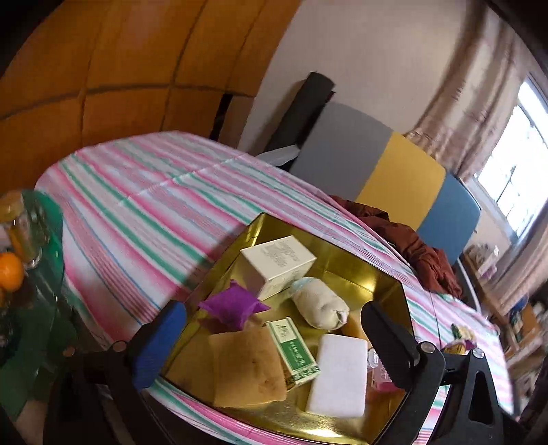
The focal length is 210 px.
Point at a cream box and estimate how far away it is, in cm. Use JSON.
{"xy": [277, 264], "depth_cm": 24.7}
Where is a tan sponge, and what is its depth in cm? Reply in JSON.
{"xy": [245, 368], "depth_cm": 14.5}
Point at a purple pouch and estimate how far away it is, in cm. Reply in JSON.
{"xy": [231, 306], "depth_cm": 20.1}
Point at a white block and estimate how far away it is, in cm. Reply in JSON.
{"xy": [337, 375], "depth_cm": 17.6}
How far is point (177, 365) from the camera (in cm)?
16.4
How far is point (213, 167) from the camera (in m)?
0.50
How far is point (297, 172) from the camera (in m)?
1.07
